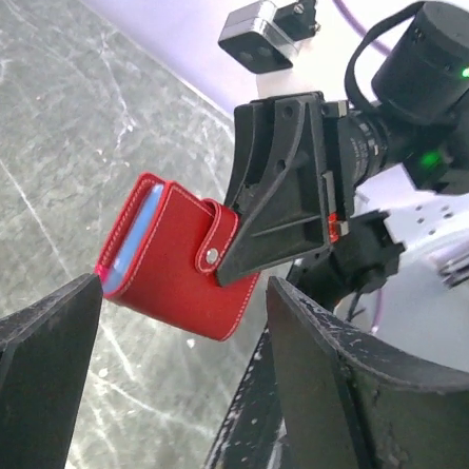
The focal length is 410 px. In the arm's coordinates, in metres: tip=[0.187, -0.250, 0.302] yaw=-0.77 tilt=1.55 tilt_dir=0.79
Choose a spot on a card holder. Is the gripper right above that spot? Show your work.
Card holder: at (165, 282)
Going straight down, the gripper lands at: (50, 442)
Gap right in the picture ≈ 0.012 m
Gap up in the picture ≈ 0.042 m
Picture right, in the arm's axes = (cos(yaw), sin(yaw)) = (cos(-0.77), sin(-0.77)) = (0.718, -0.696)
Picture up, in the arm's axes = (-sin(yaw), cos(yaw)) = (0.696, 0.718)
Move = gap right * picture right + gap up * picture up = 0.012 * (0.718, -0.696) + 0.042 * (0.696, 0.718) = (0.038, 0.022) m
New position = tip + move = (0.187, -0.250) + (0.038, 0.022) = (0.225, -0.228) m
Distance to move = sqrt(0.038^2 + 0.022^2) = 0.044 m
Lined up (within 0.02 m)? 0.044 >= 0.02, so no
